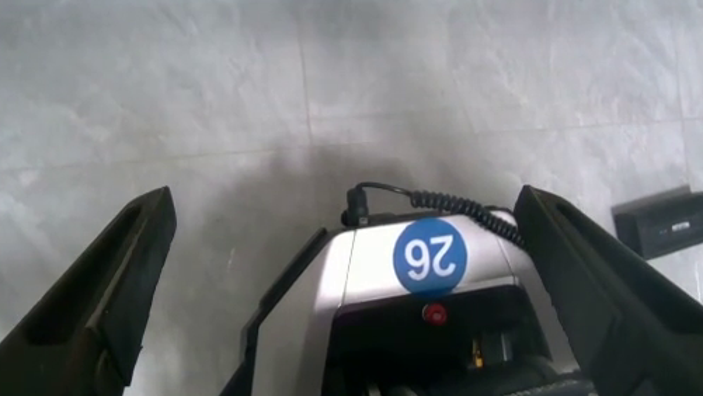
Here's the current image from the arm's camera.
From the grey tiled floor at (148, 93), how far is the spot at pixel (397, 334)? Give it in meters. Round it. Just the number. 0.51
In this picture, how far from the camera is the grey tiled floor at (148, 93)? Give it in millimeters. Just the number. 690
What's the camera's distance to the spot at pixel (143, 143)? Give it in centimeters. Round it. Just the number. 69
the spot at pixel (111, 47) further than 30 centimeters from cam Yes
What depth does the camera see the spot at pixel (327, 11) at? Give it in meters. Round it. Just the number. 0.77
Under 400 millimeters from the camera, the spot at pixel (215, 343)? No
